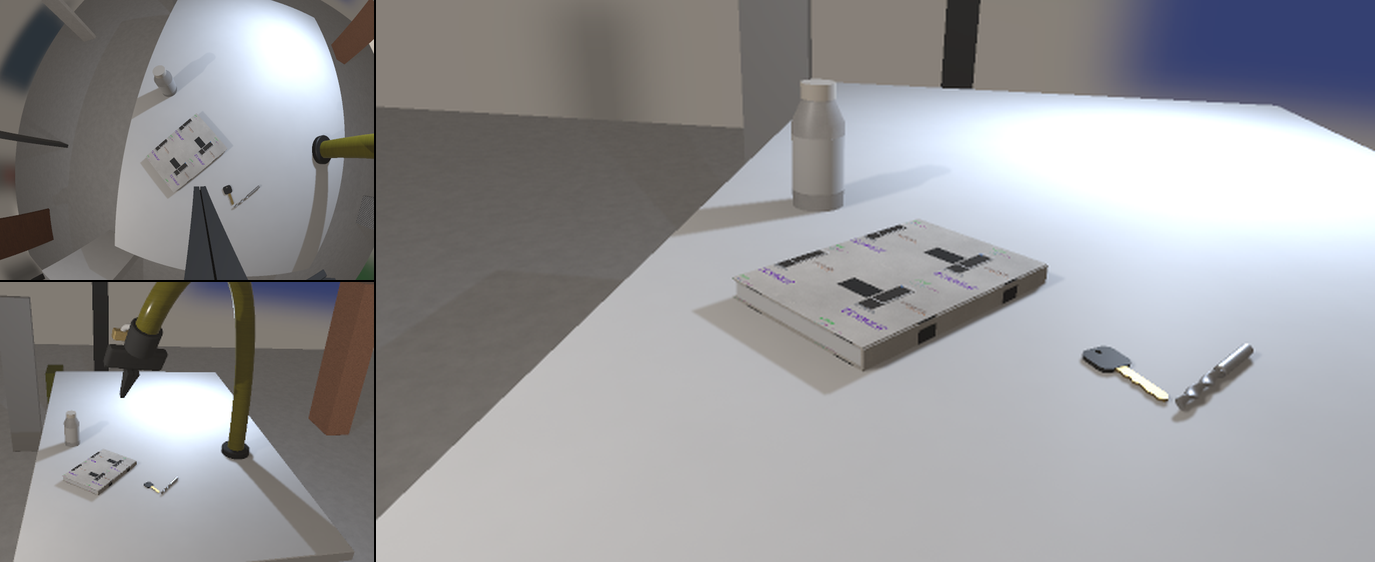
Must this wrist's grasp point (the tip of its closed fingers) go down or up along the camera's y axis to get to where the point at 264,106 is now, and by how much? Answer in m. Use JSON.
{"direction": "up", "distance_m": 0.144}

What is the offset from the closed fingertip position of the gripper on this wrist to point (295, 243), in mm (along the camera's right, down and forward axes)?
(344, 291, 168)

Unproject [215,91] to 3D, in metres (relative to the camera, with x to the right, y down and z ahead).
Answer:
(0.081, -0.137, 0.391)

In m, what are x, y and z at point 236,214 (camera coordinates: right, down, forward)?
(0.134, 0.202, 0.342)

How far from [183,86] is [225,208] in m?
0.36

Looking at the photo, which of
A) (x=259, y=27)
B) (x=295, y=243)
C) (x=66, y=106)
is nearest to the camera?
(x=295, y=243)

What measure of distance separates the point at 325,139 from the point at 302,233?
1.013 ft

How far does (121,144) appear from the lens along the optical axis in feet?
4.66

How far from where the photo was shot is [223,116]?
0.38 m

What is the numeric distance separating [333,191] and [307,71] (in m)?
0.43

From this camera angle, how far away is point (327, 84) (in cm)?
34.1

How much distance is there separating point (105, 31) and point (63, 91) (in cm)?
124.7

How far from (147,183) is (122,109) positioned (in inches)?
51.86

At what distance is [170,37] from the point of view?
1.439 feet

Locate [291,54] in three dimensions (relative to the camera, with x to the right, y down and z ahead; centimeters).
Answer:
(38.0, -31.1, 37.3)

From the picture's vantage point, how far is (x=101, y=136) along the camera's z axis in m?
1.47

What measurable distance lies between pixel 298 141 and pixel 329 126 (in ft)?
0.54

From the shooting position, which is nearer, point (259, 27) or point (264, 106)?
point (264, 106)

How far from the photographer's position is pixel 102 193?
1.39 metres

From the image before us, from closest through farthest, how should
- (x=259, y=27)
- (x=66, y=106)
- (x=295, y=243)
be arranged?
(x=295, y=243) < (x=259, y=27) < (x=66, y=106)

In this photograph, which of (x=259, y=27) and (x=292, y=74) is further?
(x=259, y=27)

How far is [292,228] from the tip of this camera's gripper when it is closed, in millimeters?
425

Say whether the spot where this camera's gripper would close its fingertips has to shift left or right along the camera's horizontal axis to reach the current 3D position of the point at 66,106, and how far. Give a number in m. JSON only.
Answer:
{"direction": "left", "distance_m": 1.814}

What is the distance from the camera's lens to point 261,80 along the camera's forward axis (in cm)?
37.7

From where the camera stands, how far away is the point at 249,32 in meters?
0.40

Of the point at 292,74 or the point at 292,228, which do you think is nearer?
the point at 292,228

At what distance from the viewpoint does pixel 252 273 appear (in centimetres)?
30.3
